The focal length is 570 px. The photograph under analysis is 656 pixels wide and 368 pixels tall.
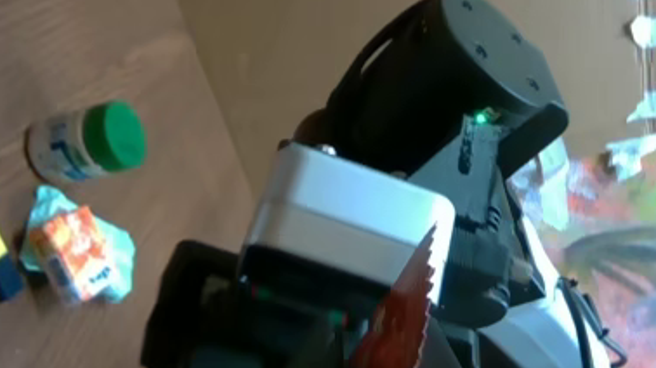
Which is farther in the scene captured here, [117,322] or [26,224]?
[117,322]

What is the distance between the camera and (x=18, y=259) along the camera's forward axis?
50.1 centimetres

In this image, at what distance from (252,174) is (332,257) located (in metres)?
0.939

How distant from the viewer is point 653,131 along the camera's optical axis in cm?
94.9

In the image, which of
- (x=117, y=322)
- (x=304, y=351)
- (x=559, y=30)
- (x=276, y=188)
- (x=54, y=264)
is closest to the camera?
(x=304, y=351)

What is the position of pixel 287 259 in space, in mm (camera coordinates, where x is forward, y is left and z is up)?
(122, 8, -16)

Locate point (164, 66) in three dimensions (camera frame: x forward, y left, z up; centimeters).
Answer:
(82.6, 23.7, 17.1)

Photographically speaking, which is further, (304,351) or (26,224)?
(26,224)

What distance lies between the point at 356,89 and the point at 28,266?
403 mm

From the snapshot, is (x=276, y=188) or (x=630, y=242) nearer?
(x=276, y=188)

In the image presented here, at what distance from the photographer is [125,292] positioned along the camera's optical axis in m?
0.576

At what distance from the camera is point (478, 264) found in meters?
0.130

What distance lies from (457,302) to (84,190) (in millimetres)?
540

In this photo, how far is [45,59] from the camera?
584 millimetres

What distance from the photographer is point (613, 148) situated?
3.187ft

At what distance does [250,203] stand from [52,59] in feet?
1.661

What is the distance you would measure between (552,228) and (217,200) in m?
0.620

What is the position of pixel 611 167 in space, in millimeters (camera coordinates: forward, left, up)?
(989, -514, 29)

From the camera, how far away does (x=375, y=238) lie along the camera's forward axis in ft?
0.390

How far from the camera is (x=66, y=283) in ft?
1.631

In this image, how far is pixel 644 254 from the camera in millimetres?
1075

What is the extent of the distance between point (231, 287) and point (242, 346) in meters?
0.018

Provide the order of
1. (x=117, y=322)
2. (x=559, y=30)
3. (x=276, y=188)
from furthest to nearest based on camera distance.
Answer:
1. (x=559, y=30)
2. (x=117, y=322)
3. (x=276, y=188)
